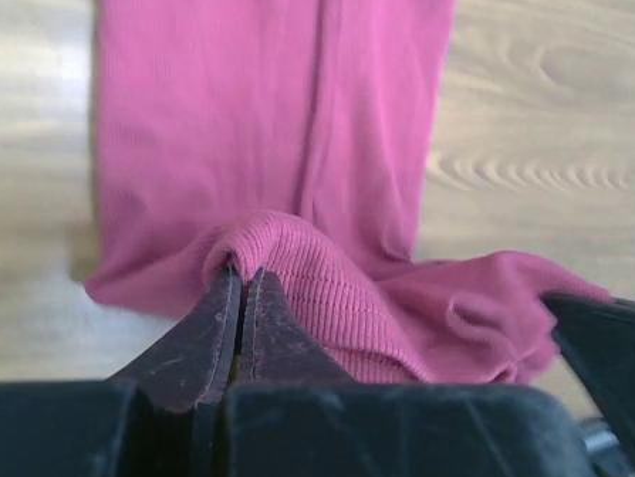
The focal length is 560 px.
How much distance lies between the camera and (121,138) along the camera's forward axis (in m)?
0.208

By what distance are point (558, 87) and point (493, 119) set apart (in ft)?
0.226

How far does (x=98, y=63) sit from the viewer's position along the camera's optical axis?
0.657ft

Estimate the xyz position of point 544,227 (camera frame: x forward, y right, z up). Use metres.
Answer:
(0.385, 0.152, 0.007)

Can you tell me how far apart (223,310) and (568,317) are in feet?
0.475

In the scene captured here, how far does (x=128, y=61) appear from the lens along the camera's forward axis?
207mm

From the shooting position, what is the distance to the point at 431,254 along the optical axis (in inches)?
12.69

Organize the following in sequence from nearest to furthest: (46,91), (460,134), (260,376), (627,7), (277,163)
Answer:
(260,376) → (46,91) → (277,163) → (460,134) → (627,7)

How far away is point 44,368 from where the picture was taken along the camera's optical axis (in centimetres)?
20.5

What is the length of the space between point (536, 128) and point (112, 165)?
0.893 ft

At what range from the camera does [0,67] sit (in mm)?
181

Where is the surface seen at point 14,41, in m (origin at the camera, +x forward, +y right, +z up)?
(0.182, -0.105, 0.069)

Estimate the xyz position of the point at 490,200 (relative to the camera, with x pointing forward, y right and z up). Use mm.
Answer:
(348, 105, 23)

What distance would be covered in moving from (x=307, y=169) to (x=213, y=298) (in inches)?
5.72

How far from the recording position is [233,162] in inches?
9.39

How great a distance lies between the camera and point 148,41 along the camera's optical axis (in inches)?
8.28

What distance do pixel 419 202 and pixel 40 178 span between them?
7.51 inches

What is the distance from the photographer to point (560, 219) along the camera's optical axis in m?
0.395

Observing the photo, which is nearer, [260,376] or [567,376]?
[260,376]

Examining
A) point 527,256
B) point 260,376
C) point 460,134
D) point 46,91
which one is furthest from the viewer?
point 460,134

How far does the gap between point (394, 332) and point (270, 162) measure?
0.116 metres

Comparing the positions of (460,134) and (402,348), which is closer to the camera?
(402,348)

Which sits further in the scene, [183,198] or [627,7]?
[627,7]
